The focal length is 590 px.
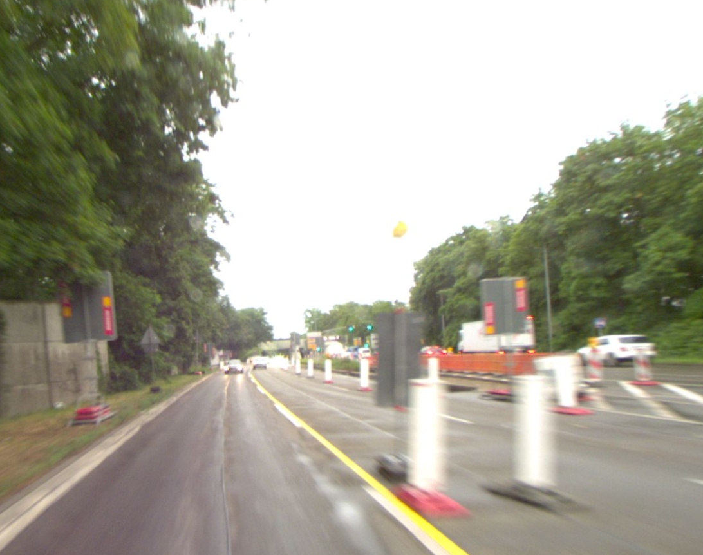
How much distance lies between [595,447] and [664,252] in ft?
121

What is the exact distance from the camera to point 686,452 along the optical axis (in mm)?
9899

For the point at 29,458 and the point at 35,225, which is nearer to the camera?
the point at 29,458

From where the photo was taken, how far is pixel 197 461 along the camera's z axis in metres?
8.92

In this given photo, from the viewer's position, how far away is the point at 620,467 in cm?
868

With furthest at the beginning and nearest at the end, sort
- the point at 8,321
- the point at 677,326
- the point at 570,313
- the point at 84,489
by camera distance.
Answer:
the point at 570,313 > the point at 677,326 > the point at 8,321 > the point at 84,489

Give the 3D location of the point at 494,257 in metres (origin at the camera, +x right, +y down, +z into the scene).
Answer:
(13.81, -1.69, 68.38)

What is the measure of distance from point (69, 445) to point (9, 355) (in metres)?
11.2

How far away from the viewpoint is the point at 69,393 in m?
19.5

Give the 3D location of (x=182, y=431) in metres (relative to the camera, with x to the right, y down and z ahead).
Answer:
(-3.94, 3.48, 12.62)

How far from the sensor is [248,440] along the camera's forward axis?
11141 mm

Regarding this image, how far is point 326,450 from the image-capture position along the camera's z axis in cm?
1010

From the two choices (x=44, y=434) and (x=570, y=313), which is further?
(x=570, y=313)

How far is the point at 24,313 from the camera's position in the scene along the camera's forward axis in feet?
61.6

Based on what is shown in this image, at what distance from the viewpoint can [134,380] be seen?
2547 cm

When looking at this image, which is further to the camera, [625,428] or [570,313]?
[570,313]

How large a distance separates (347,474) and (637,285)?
37793mm

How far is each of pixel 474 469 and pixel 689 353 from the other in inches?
1339

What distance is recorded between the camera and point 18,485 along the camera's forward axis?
6.15 metres

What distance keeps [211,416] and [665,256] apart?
108 feet

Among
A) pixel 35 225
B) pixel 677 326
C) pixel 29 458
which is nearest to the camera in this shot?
pixel 29 458

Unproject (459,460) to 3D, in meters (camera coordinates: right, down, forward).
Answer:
(1.52, 2.79, 9.18)

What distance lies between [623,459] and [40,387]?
17.7m
